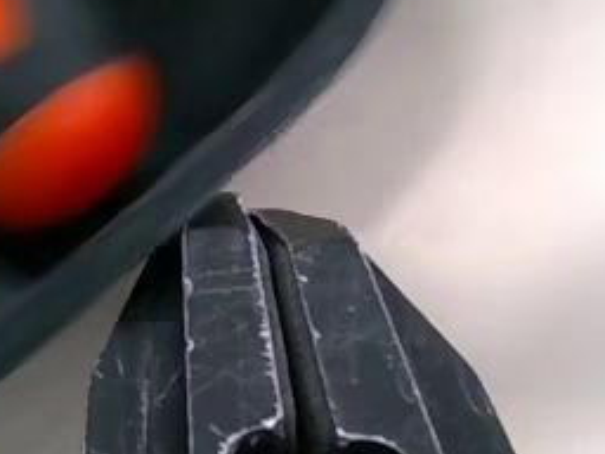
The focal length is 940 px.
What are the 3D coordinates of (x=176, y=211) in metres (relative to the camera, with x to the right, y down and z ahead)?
(-0.012, -0.001, 0.085)

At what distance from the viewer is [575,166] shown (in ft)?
0.428

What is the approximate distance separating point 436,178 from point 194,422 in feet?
0.227

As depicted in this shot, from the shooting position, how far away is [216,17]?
11.4cm

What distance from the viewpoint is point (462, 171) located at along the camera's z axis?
12.7 centimetres

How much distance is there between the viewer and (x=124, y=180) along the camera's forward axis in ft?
0.318

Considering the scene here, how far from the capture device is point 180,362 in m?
0.072

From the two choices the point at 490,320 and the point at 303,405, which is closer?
the point at 303,405

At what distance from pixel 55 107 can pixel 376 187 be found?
4.8 cm

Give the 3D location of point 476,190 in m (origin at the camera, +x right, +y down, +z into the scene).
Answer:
(0.022, -0.005, 0.127)

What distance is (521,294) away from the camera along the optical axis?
4.88 inches

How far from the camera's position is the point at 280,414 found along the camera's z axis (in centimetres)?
6.6

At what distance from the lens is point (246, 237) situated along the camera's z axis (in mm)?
90

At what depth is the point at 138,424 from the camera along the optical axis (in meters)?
0.067

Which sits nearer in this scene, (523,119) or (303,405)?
(303,405)

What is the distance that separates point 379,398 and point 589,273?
6.7 centimetres

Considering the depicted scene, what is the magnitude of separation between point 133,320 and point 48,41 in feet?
0.100

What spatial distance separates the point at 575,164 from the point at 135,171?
0.206ft

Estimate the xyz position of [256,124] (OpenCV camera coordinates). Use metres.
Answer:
(-0.004, -0.010, 0.089)

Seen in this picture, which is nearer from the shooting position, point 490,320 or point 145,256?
point 145,256

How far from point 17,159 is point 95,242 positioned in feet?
0.040
